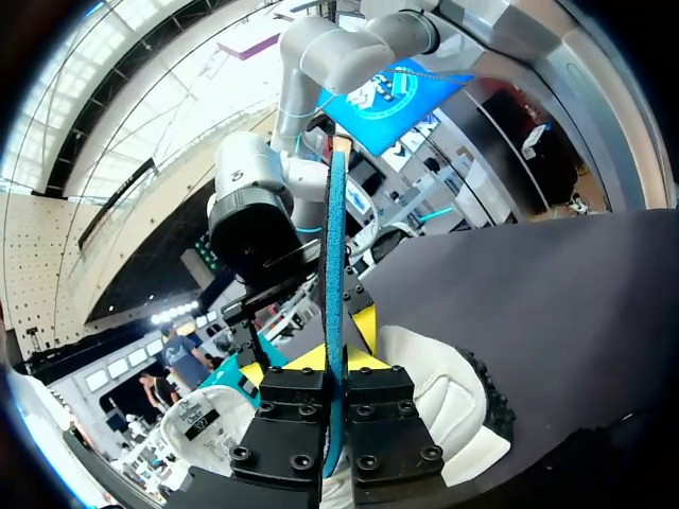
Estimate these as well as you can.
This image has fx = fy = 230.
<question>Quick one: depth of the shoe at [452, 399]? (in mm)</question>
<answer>89 mm</answer>
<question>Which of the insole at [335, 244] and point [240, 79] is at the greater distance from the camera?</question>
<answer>point [240, 79]</answer>
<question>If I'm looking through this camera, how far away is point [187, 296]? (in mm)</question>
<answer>5438 mm</answer>
